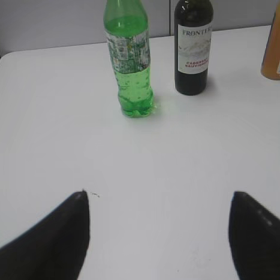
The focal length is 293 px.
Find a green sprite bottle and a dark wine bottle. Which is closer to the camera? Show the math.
Green sprite bottle: at (129, 57), depth ≈ 41.8 cm
Dark wine bottle: at (192, 47), depth ≈ 46.4 cm
Compare the depths: 41.8 < 46.4
Closer to the camera: green sprite bottle
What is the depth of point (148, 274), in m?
0.334
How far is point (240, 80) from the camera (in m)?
0.574
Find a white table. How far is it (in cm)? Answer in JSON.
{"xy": [158, 162], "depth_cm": 44.3}
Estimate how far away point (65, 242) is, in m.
0.092
